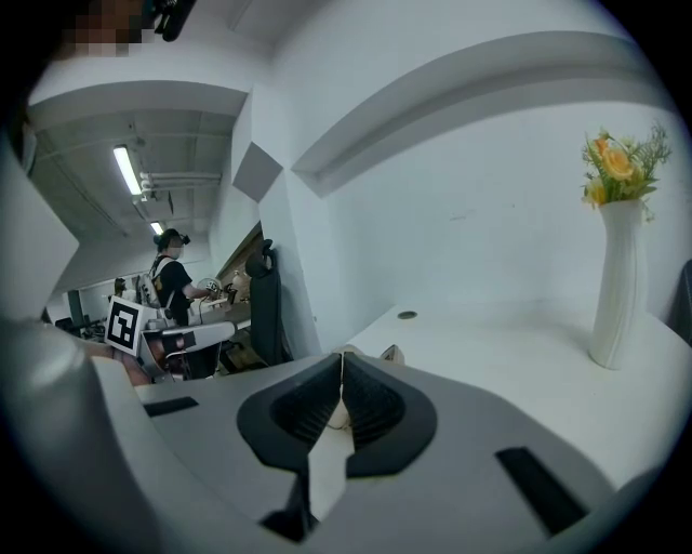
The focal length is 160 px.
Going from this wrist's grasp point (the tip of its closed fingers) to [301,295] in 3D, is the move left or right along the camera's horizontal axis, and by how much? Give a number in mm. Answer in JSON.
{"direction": "left", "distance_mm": 208}

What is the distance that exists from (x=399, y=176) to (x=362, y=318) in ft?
2.131

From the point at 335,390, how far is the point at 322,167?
0.925m

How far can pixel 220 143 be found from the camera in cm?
171.3

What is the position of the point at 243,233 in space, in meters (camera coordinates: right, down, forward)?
(-1.029, -0.409, 1.467)

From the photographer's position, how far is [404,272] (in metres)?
0.607

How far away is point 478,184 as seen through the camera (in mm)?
378

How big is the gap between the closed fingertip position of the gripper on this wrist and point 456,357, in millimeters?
306

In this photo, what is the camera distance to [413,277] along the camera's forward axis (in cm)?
58.8

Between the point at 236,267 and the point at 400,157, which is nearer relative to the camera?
the point at 400,157

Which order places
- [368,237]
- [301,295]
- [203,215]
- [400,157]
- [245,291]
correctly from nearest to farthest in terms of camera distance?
[400,157], [368,237], [301,295], [245,291], [203,215]

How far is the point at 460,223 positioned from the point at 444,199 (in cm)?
9.2

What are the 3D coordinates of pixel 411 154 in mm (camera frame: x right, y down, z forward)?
(237, -431, 487)

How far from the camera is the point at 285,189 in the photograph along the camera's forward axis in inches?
27.94

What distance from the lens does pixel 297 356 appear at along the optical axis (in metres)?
0.952

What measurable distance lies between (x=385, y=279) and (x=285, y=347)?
31.53 inches

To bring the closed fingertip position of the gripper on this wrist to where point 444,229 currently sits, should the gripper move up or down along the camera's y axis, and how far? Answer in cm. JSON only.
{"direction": "up", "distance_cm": 19.8}

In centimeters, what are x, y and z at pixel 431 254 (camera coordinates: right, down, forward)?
(30.1, -6.6, 52.7)

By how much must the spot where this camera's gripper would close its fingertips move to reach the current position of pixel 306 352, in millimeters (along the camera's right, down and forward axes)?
(-213, 389, 745)

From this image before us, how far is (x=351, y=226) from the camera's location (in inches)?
28.83

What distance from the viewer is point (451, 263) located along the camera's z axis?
48.8 cm

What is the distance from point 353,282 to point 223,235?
265.8 centimetres

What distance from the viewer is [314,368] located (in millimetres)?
86

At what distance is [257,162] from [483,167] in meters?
0.964

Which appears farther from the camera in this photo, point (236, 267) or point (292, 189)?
point (236, 267)

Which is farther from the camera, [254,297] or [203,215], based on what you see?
[203,215]

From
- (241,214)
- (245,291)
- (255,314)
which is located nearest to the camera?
(255,314)
